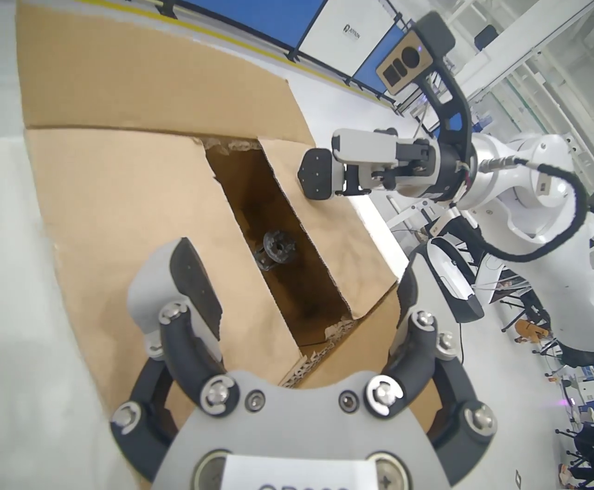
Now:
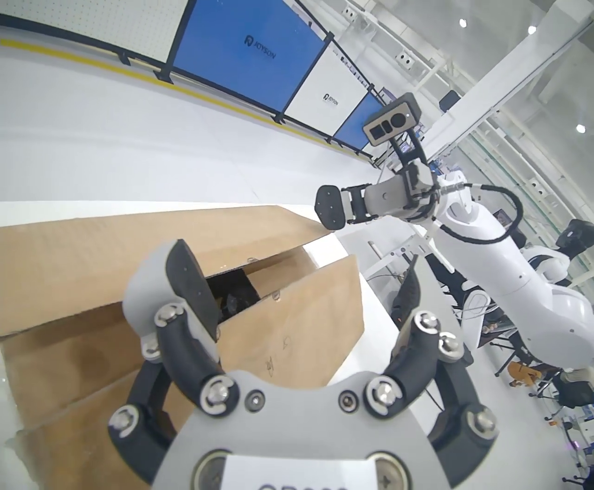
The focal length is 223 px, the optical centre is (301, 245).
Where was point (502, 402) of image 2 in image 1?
[506, 356]
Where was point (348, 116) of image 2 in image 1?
[371, 52]
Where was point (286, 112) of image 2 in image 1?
[300, 48]
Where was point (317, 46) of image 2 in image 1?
out of view
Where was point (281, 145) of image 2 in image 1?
[296, 87]
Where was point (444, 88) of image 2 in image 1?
[480, 23]
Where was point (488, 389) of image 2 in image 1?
[493, 344]
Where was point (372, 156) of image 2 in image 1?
[395, 101]
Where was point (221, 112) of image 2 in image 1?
[230, 49]
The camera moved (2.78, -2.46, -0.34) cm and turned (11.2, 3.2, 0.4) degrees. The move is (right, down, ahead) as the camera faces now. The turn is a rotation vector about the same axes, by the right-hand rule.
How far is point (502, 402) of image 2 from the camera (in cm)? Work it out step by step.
In image 1: (506, 356)
Lens distortion: too large to triangulate
Depth ≈ 244.5 cm
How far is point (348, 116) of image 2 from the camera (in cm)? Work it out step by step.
In image 1: (371, 52)
Lens distortion: too large to triangulate
Depth ≈ 376.4 cm
